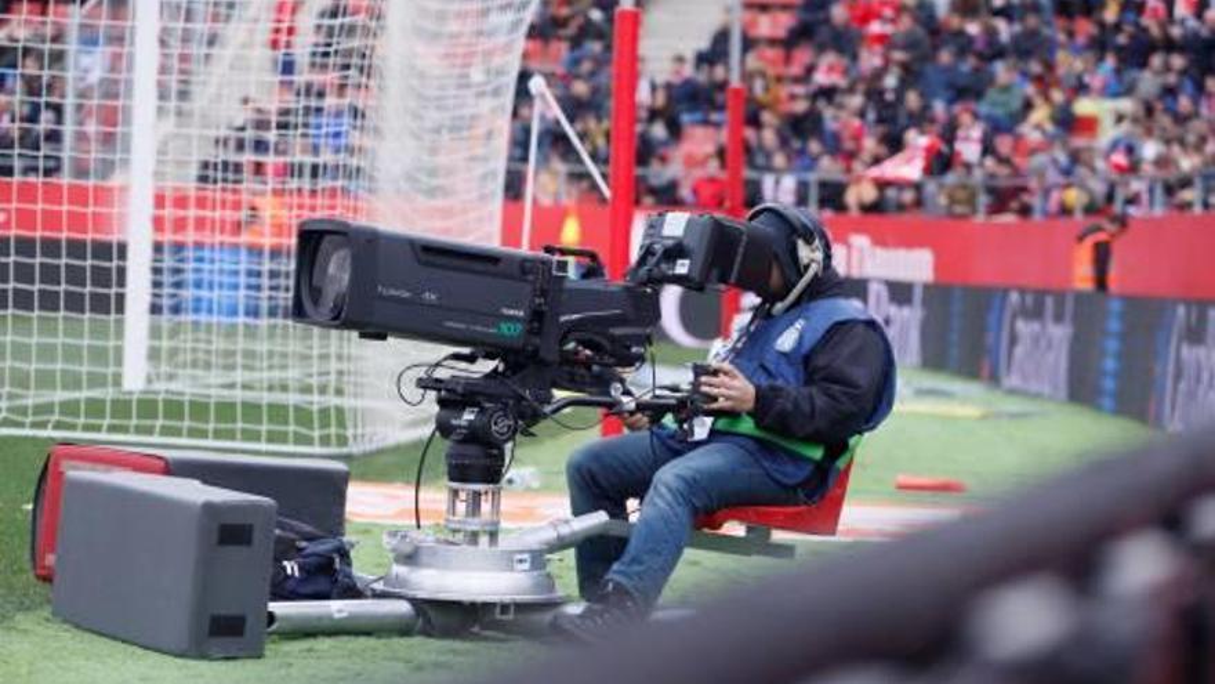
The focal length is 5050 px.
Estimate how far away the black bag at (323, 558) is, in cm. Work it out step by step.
Edges: (270, 591), (363, 591)
Physical size ≈ 24.6 cm
Apparent size = 363 − 270 = 93 px
Depth = focal length × physical size ÷ apparent size = 5050 × 24.6 ÷ 93 = 1335.8 cm
